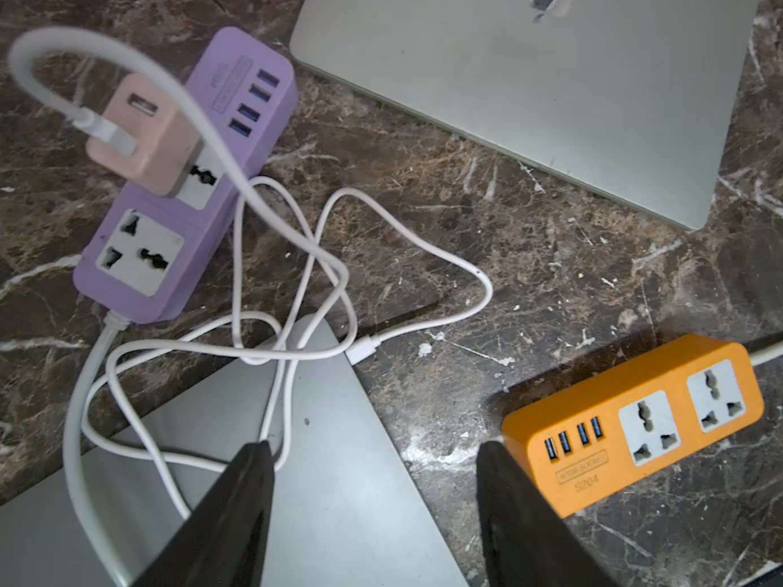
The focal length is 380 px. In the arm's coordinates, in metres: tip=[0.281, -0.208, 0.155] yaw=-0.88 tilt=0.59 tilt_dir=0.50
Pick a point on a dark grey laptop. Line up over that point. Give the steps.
Dark grey laptop: pixel (331, 496)
Where the gripper would land: (342, 365)
Error right in the image: about -0.007 m
Error up in the image: about -0.071 m
Image right, in the arm's axes = (cos(yaw), sin(yaw)) = (cos(-0.88), sin(-0.88)) = (0.637, -0.771)
Image up, in the arm's axes = (-sin(yaw), cos(yaw)) = (0.771, 0.637)
Move = error right * image right + error up * image up = -0.007 * (0.637, -0.771) + (-0.071) * (0.771, 0.637) = (-0.059, -0.040) m
New position = tip + move = (0.281, -0.208) + (-0.059, -0.040) = (0.222, -0.248) m
Distance to move = sqrt((-0.059)^2 + (-0.040)^2) = 0.071 m
Already lined up (within 0.02 m)? 0.071 >= 0.02, so no
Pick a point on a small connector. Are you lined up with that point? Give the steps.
Small connector: pixel (364, 347)
Where the gripper would land: (342, 365)
Error right in the image: about 0.013 m
Error up in the image: about 0.009 m
Image right, in the arm's axes = (cos(yaw), sin(yaw)) = (cos(-0.88), sin(-0.88)) = (0.637, -0.771)
Image up, in the arm's axes = (-sin(yaw), cos(yaw)) = (0.771, 0.637)
Move = error right * image right + error up * image up = 0.013 * (0.637, -0.771) + 0.009 * (0.771, 0.637) = (0.015, -0.004) m
New position = tip + move = (0.281, -0.208) + (0.015, -0.004) = (0.296, -0.212) m
Distance to move = sqrt(0.015^2 + (-0.004)^2) = 0.016 m
Lined up (within 0.02 m)? 0.016 < 0.02, so yes
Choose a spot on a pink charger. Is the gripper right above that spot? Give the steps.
Pink charger: pixel (144, 137)
Where the gripper would land: (342, 365)
Error right in the image: about -0.089 m
Error up in the image: about 0.102 m
Image right, in the arm's axes = (cos(yaw), sin(yaw)) = (cos(-0.88), sin(-0.88)) = (0.637, -0.771)
Image up, in the arm's axes = (-sin(yaw), cos(yaw)) = (0.771, 0.637)
Move = error right * image right + error up * image up = -0.089 * (0.637, -0.771) + 0.102 * (0.771, 0.637) = (0.022, 0.134) m
New position = tip + move = (0.281, -0.208) + (0.022, 0.134) = (0.303, -0.074) m
Distance to move = sqrt(0.022^2 + 0.134^2) = 0.136 m
Lined up (within 0.02 m)? 0.136 >= 0.02, so no
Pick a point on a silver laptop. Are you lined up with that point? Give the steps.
Silver laptop: pixel (536, 86)
Where the gripper would land: (342, 365)
Error right in the image: about 0.128 m
Error up in the image: about 0.168 m
Image right, in the arm's axes = (cos(yaw), sin(yaw)) = (cos(-0.88), sin(-0.88)) = (0.637, -0.771)
Image up, in the arm's axes = (-sin(yaw), cos(yaw)) = (0.771, 0.637)
Move = error right * image right + error up * image up = 0.128 * (0.637, -0.771) + 0.168 * (0.771, 0.637) = (0.211, 0.008) m
New position = tip + move = (0.281, -0.208) + (0.211, 0.008) = (0.492, -0.200) m
Distance to move = sqrt(0.211^2 + 0.008^2) = 0.211 m
Lined up (within 0.02 m)? 0.211 >= 0.02, so no
